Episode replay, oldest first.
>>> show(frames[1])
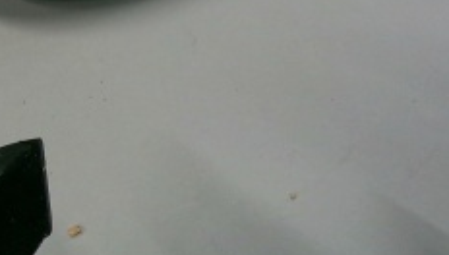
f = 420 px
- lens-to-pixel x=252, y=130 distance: 14.1 cm
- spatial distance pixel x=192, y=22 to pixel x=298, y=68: 5.3 cm
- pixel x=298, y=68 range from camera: 15.3 cm
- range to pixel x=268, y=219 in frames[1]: 12.3 cm
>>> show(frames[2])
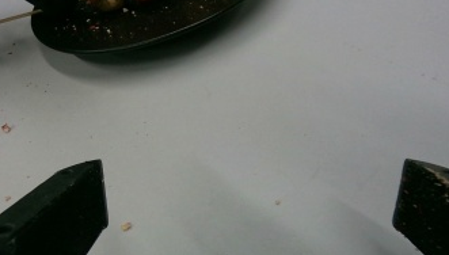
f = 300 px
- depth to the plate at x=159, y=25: 20.7 cm
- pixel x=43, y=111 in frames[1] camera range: 16.3 cm
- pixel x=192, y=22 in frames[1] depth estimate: 17.7 cm
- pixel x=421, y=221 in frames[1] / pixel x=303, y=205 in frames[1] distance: 3.1 cm
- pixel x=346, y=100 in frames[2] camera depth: 15.1 cm
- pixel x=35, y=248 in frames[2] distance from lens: 5.9 cm
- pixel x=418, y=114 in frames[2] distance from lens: 13.8 cm
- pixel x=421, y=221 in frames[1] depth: 11.5 cm
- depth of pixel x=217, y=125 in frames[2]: 15.8 cm
